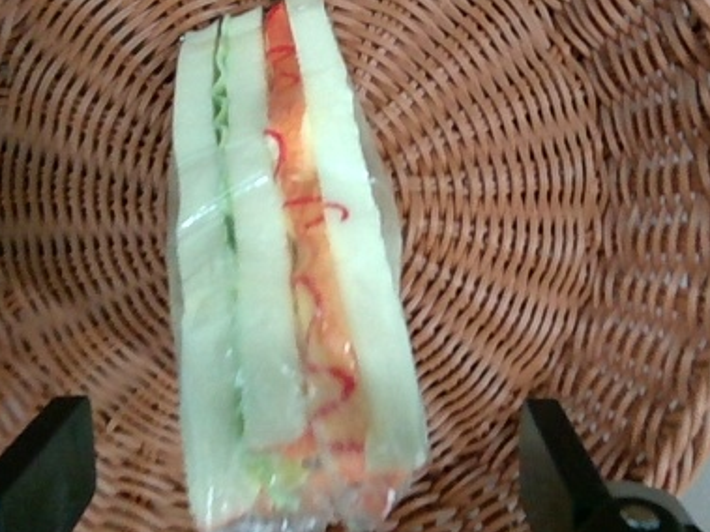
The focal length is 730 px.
Quick one: in the hand's frame, is the sandwich at (289, 280) up or down from the tool line, and how far? Tell me briefly.
Move 1.1 inches up.
